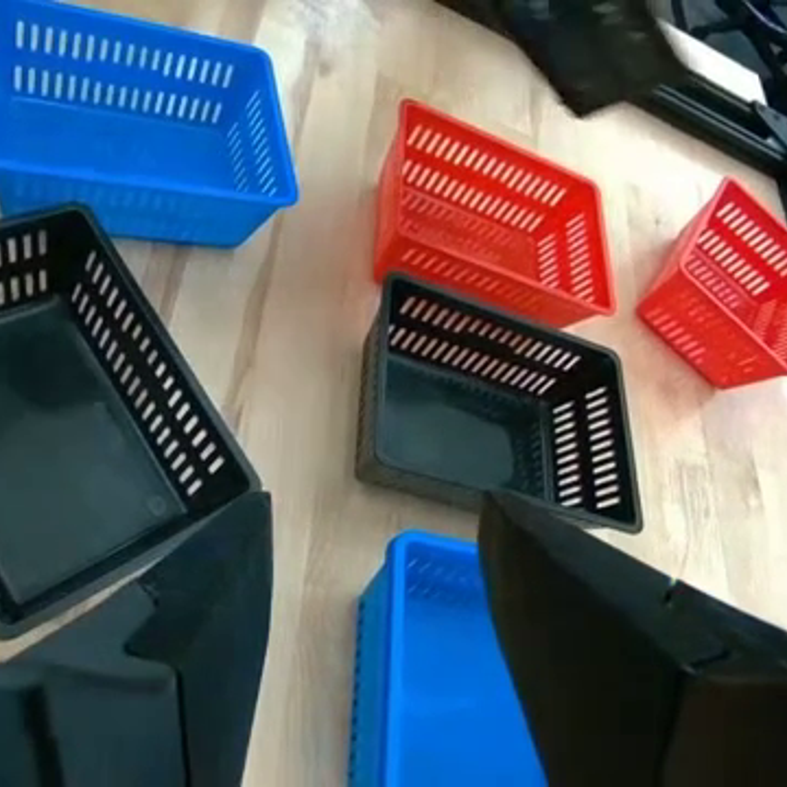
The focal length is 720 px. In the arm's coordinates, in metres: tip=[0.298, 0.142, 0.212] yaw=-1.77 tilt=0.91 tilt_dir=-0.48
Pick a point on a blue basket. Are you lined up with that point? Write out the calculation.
Blue basket: at (125, 106)
Going straight down, the gripper lands at: (162, 687)
Offset right in the picture ≈ -0.055 m
Offset up in the picture ≈ 0.306 m
Picture right, in the arm's axes = (cos(yaw), sin(yaw)) = (cos(-1.77), sin(-1.77)) = (-0.198, -0.980)
Picture up, in the arm's axes = (-sin(yaw), cos(yaw)) = (0.980, -0.198)
Move = offset right × picture right + offset up × picture up = -0.055 × (-0.198, -0.980) + 0.306 × (0.980, -0.198) = (0.311, -0.007) m
Goal = tip + move = (0.298, 0.142) + (0.311, -0.007) = (0.609, 0.135) m
Distance to move = √(0.311² + (-0.007)²) = 0.311 m
Lined up (within 0.02 m)? 0.311 ≥ 0.02, so no
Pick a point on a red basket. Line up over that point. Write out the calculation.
Red basket: at (490, 230)
Going straight down, the gripper lands at: (162, 687)
Offset right in the picture ≈ 0.198 m
Offset up in the picture ≈ 0.306 m
Picture right, in the arm's axes = (cos(yaw), sin(yaw)) = (cos(-1.77), sin(-1.77)) = (-0.198, -0.980)
Picture up, in the arm's axes = (-sin(yaw), cos(yaw)) = (0.980, -0.198)
Move = offset right × picture right + offset up × picture up = 0.198 × (-0.198, -0.980) + 0.306 × (0.980, -0.198) = (0.261, -0.255) m
Goal = tip + move = (0.298, 0.142) + (0.261, -0.255) = (0.559, -0.113) m
Distance to move = √(0.261² + (-0.255)²) = 0.365 m
Lined up already (within 0.02 m)? 0.365 ≥ 0.02, so no
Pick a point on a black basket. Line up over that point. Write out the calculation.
Black basket: at (68, 451)
Going straight down, the gripper lands at: (162, 687)
Offset right in the picture ≈ -0.052 m
Offset up in the picture ≈ 0.096 m
Picture right, in the arm's axes = (cos(yaw), sin(yaw)) = (cos(-1.77), sin(-1.77)) = (-0.198, -0.980)
Picture up, in the arm's axes = (-sin(yaw), cos(yaw)) = (0.980, -0.198)
Move = offset right × picture right + offset up × picture up = -0.052 × (-0.198, -0.980) + 0.096 × (0.980, -0.198) = (0.104, 0.032) m
Goal = tip + move = (0.298, 0.142) + (0.104, 0.032) = (0.402, 0.174) m
Distance to move = √(0.104² + 0.032²) = 0.109 m
Lined up already (within 0.02 m)? 0.109 ≥ 0.02, so no
